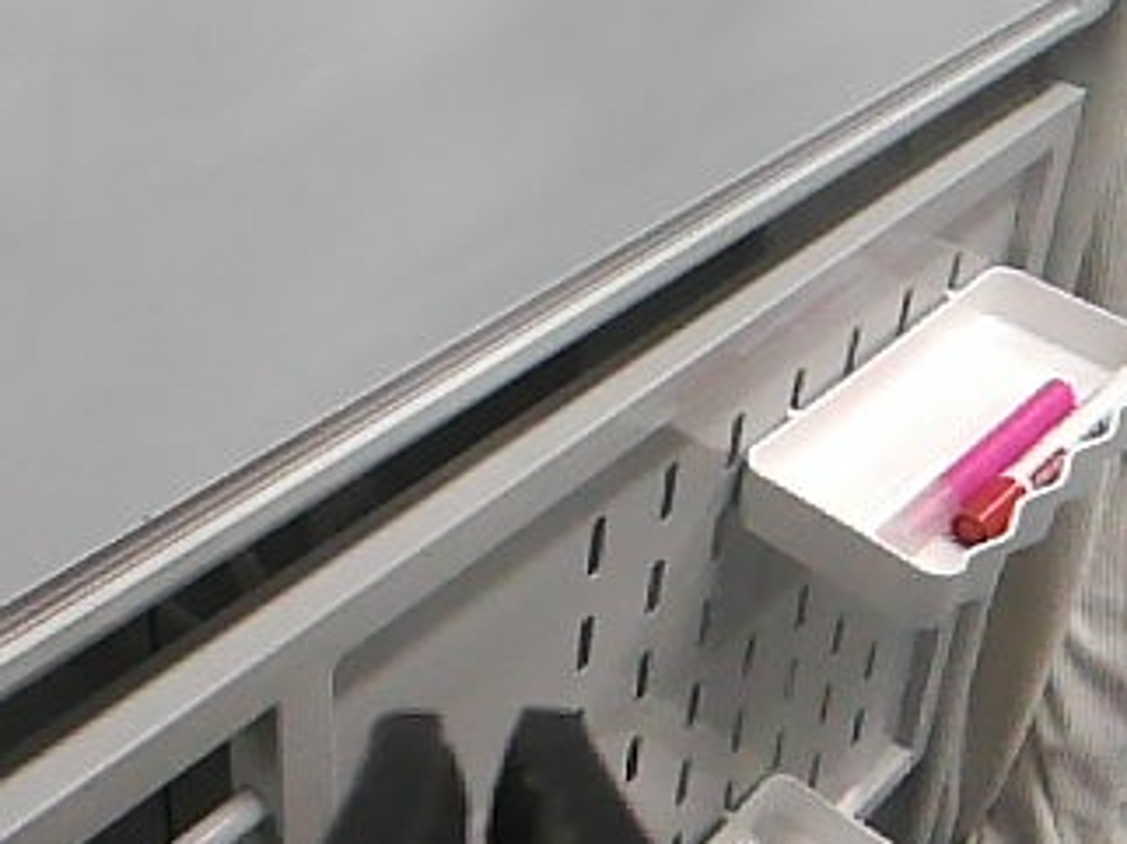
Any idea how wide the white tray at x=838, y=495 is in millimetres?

95 mm

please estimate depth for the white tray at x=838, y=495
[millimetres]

622 mm

